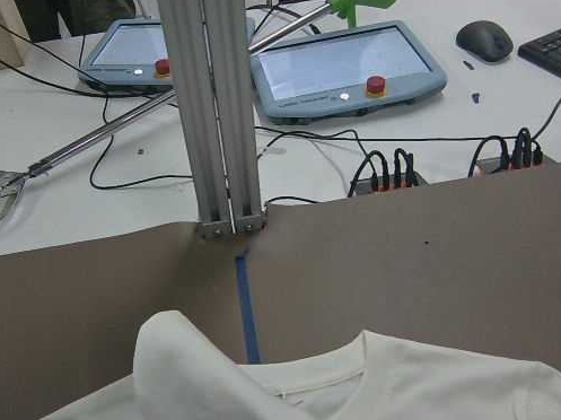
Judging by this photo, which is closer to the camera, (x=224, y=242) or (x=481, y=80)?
(x=224, y=242)

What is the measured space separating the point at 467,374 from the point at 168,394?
0.829ft

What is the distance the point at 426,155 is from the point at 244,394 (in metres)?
0.587

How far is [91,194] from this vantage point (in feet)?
2.473

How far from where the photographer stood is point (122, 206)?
0.734m

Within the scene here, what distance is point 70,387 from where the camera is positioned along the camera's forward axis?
0.437m

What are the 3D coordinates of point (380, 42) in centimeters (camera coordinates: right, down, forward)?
(17.7, -29.7, 94.2)

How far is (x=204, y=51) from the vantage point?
398 mm

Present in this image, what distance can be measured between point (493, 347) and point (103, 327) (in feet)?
1.121

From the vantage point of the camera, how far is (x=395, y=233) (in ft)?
1.771

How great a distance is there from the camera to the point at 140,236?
1.811 ft

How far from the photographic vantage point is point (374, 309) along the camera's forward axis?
47.8 cm

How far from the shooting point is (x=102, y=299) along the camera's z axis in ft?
1.635

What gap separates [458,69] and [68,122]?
67.9 cm

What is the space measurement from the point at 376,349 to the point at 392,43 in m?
0.649

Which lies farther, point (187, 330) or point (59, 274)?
point (59, 274)

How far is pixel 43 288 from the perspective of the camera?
0.511 meters

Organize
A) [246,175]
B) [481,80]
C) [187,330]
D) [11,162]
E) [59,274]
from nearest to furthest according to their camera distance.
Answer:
[187,330]
[246,175]
[59,274]
[11,162]
[481,80]

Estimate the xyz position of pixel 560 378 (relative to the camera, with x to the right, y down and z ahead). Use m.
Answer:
(0.215, 0.130, 0.415)

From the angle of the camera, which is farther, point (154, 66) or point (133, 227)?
point (154, 66)

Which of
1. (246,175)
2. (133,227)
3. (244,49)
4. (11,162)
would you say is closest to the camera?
(244,49)

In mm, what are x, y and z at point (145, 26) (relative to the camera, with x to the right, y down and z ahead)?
(-272, -368, 1040)
